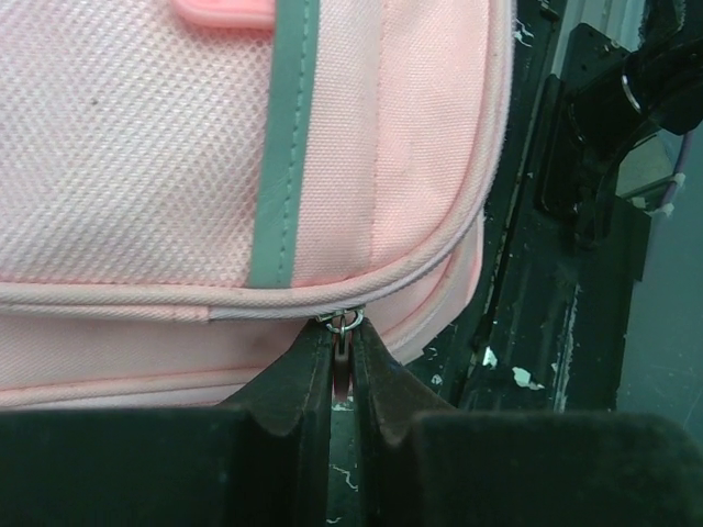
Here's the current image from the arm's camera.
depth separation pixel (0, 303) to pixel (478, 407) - 22.3 cm
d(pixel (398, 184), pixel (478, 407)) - 25.0 cm
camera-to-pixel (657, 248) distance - 40.9 cm
